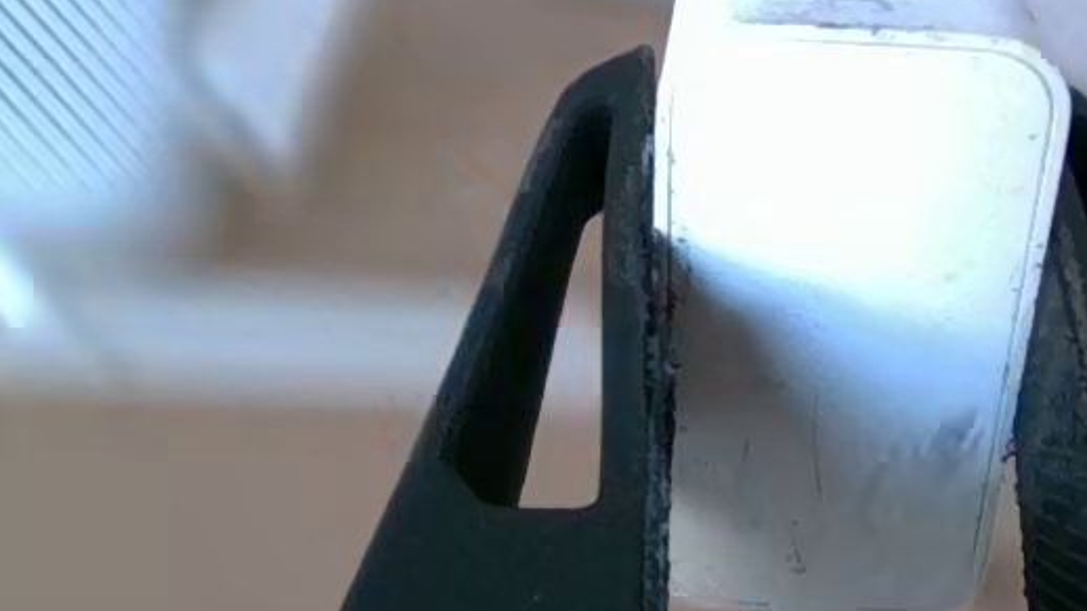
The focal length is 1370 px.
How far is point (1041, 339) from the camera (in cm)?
10.2
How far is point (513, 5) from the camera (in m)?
0.443
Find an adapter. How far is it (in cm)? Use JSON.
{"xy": [848, 227], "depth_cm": 10.1}
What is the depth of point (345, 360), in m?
0.364
